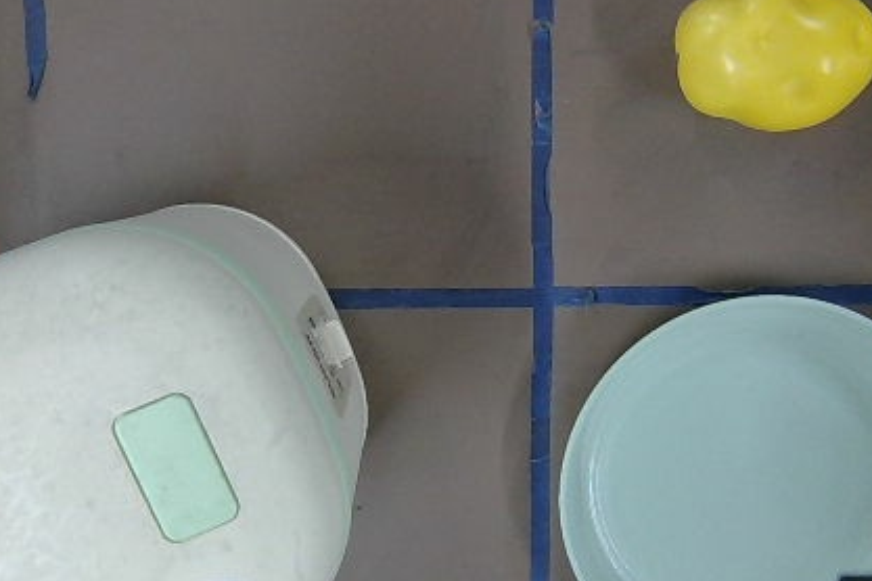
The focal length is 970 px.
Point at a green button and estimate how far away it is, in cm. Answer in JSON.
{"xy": [162, 437], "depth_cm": 30.3}
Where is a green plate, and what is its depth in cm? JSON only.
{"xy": [766, 450], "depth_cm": 49.7}
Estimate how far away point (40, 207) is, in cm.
48.1
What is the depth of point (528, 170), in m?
0.482
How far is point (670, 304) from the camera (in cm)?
49.2
